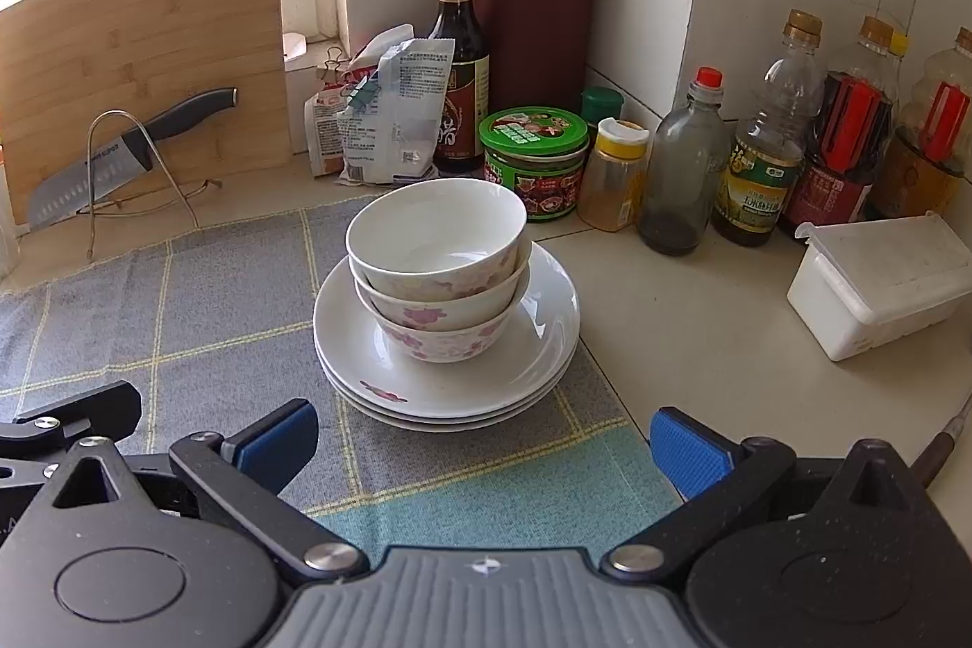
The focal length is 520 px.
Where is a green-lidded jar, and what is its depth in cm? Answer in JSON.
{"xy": [536, 148], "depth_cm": 44.2}
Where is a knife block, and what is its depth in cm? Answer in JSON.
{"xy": [532, 3], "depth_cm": 46.1}
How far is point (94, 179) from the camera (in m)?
0.41
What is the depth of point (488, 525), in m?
0.28
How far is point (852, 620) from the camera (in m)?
0.04
